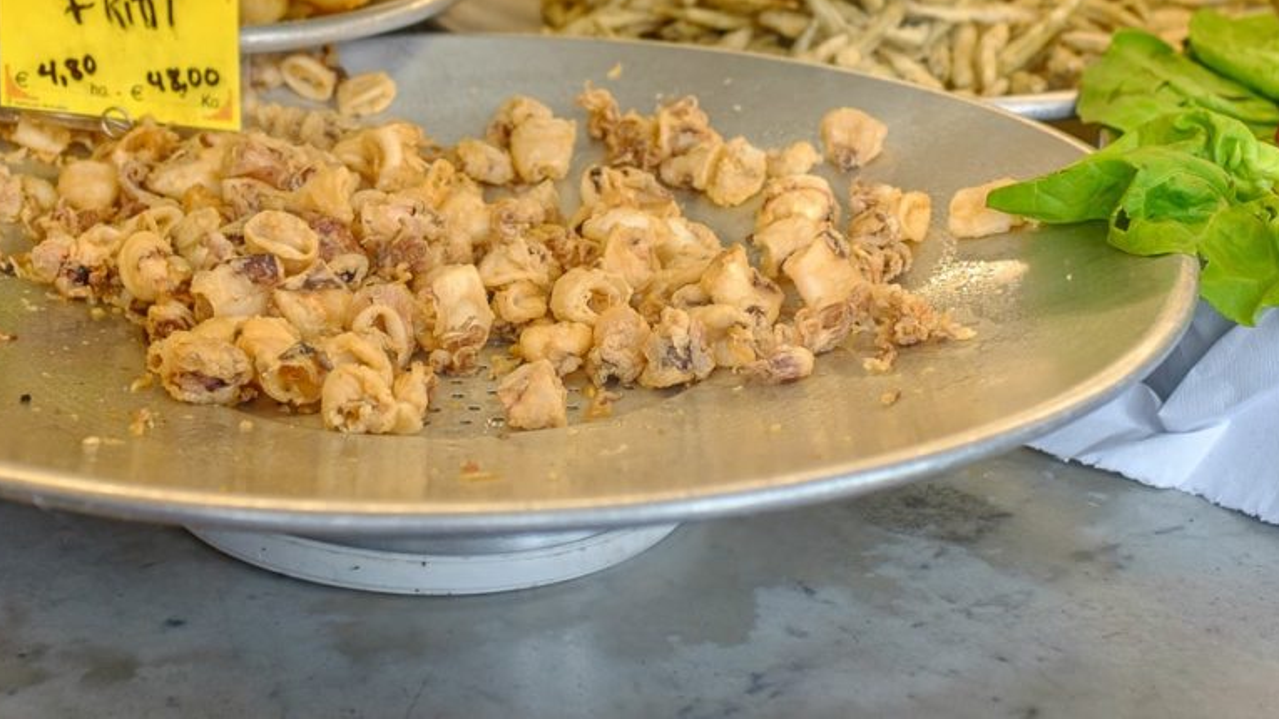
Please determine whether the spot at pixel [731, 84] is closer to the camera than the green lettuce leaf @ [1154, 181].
no

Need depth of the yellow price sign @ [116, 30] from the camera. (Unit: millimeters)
1070 millimeters

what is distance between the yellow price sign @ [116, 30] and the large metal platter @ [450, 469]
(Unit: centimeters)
27.9 centimeters

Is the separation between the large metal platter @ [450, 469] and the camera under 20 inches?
no

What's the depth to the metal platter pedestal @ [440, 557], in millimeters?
934 millimeters

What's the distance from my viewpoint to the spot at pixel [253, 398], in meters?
0.918 meters

